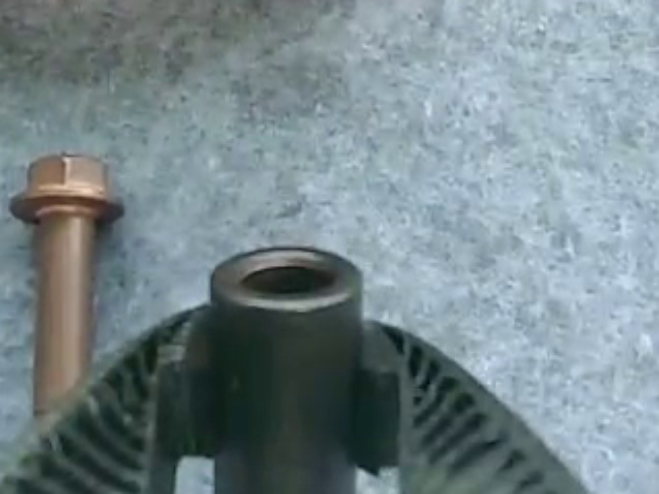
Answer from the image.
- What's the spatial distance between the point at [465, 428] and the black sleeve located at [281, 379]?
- 2.3 cm
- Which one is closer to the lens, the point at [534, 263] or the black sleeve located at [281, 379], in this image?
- the black sleeve located at [281, 379]
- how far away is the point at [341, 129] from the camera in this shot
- 19.1 cm
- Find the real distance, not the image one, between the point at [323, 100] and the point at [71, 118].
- 5.1 cm
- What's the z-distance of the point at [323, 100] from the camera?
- 19.3 cm
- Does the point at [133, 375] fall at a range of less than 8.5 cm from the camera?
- no
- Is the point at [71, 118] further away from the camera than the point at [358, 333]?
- yes
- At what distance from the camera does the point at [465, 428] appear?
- 10.4 cm
